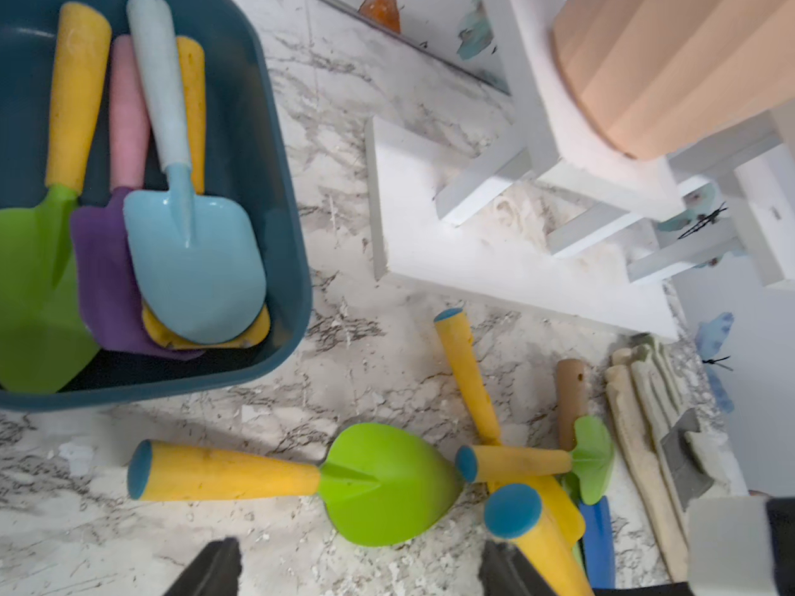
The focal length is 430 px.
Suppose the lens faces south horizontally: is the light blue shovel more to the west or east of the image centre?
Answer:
east
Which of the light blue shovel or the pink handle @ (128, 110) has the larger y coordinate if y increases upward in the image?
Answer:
the pink handle
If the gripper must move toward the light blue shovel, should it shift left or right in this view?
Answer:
left
